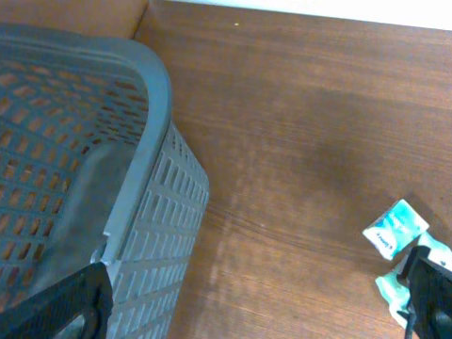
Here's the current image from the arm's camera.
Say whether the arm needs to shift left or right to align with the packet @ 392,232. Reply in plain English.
Pretty sure it's right.
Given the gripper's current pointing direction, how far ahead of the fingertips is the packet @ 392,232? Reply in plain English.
Still 26.8 centimeters.
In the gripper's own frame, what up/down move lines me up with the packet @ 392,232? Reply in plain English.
Shift 18.8 centimeters down.
